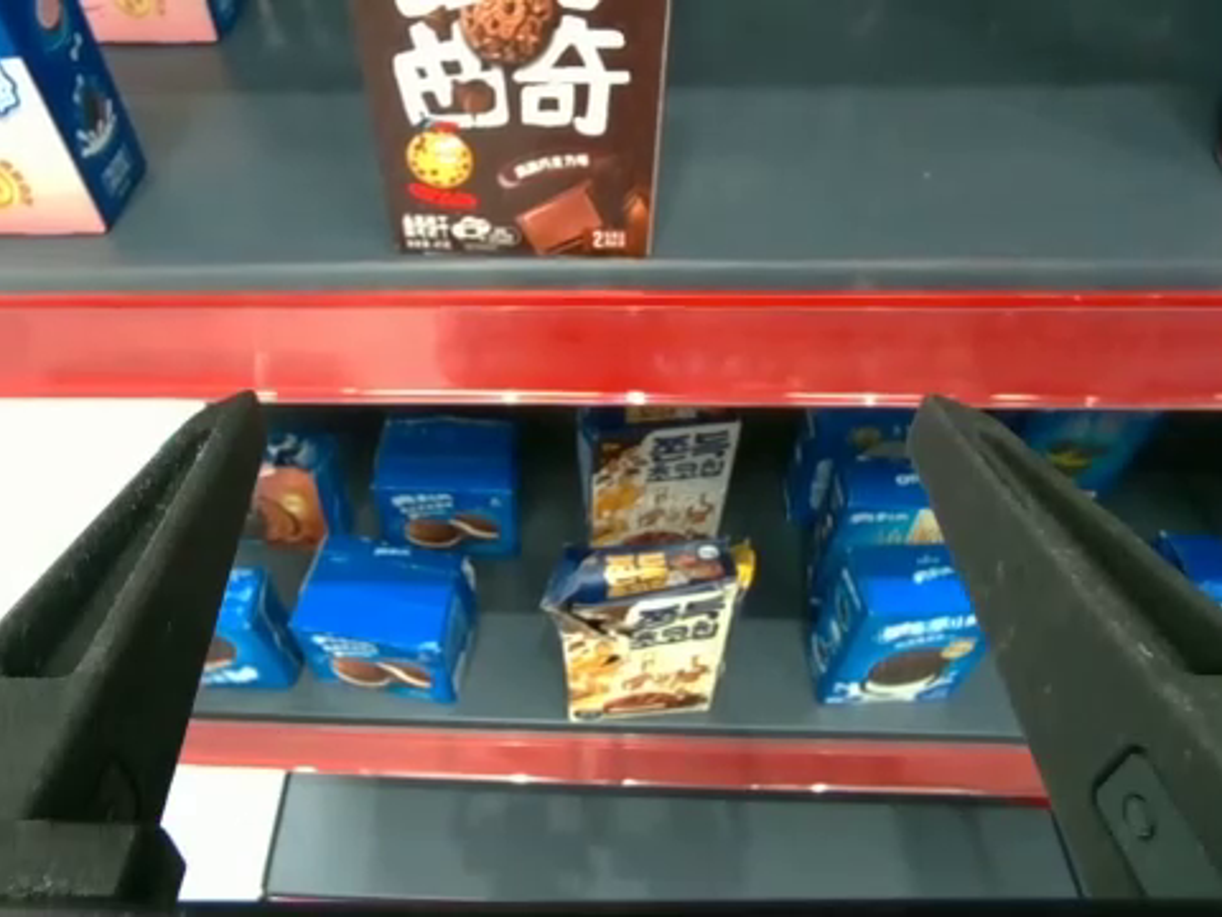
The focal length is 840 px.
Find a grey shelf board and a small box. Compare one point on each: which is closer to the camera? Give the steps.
Grey shelf board: pixel (955, 143), depth ≈ 31.5 cm
Small box: pixel (446, 459), depth ≈ 61.2 cm
Comparison: 31.5 < 61.2
Answer: grey shelf board
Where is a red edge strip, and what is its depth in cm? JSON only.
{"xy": [604, 760], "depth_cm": 57.0}
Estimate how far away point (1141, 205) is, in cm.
28.8
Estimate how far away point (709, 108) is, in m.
0.333
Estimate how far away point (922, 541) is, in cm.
54.1
